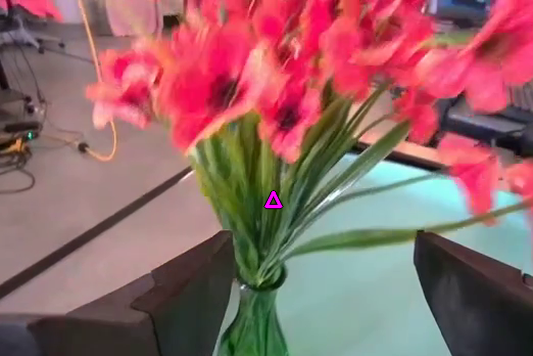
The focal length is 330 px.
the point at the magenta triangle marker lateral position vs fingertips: 2.4 cm to the left
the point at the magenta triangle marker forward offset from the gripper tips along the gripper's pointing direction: 7.4 cm
